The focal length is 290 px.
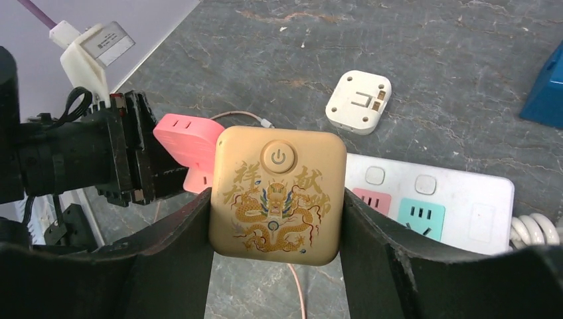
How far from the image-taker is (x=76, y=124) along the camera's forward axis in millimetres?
230

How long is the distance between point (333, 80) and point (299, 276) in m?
0.223

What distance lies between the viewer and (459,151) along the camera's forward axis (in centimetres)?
26.7

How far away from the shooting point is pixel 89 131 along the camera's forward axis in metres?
0.230

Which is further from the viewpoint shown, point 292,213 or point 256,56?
point 256,56

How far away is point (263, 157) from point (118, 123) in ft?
0.568

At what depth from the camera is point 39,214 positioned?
45.3 centimetres

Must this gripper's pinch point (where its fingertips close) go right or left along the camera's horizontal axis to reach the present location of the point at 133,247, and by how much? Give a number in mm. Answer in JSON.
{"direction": "left", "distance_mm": 36}

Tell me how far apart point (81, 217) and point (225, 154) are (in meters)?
0.406

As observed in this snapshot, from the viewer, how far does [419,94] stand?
299 mm

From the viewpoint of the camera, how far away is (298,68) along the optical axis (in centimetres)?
36.6

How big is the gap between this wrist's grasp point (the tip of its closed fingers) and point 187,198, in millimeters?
248

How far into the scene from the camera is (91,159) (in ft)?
0.744

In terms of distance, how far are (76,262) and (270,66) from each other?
369 mm

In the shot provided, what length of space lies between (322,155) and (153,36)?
51.4cm

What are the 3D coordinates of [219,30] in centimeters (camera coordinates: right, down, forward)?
(-9.5, -20.3, 44.6)

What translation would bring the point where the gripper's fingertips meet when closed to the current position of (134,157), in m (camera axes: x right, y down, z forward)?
(-0.123, -0.019, 0.095)

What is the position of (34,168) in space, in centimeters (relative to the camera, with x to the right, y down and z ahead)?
(-17.4, 0.6, 20.2)

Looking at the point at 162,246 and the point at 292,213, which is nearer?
the point at 162,246

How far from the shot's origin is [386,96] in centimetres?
29.6

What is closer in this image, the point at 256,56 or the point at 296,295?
the point at 296,295

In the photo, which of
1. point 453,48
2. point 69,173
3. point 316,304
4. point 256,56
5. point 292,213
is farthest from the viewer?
point 256,56

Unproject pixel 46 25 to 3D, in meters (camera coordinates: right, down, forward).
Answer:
(-0.366, -0.211, 0.446)

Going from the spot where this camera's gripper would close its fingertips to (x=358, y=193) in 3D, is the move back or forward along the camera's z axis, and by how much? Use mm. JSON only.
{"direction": "forward", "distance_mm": 109}

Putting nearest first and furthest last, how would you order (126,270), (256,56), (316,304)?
(126,270), (316,304), (256,56)

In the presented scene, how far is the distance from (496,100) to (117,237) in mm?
469

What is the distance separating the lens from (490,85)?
0.904 ft
